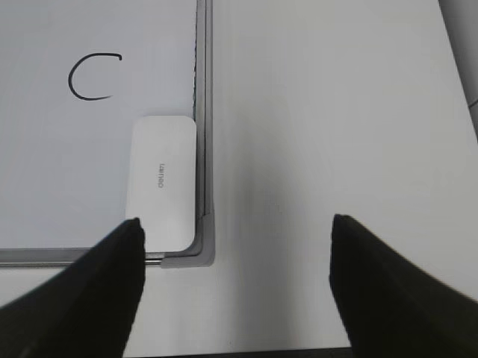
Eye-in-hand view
The horizontal offset in the image from the tool tip to the eraser is 7 cm to the left.
The axial distance from the jaws to the eraser is 20 cm.
